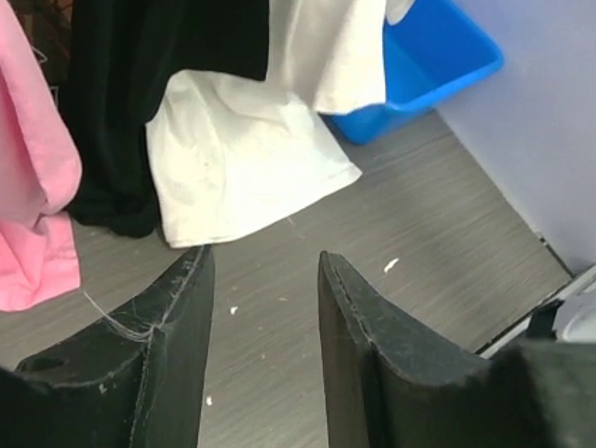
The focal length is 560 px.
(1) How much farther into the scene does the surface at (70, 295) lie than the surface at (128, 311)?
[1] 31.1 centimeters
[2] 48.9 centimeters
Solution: 2
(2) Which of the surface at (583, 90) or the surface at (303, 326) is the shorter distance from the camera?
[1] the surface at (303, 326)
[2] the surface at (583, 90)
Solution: 1
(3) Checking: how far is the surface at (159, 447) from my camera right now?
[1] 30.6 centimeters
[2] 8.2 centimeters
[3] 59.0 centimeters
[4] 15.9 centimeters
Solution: 2
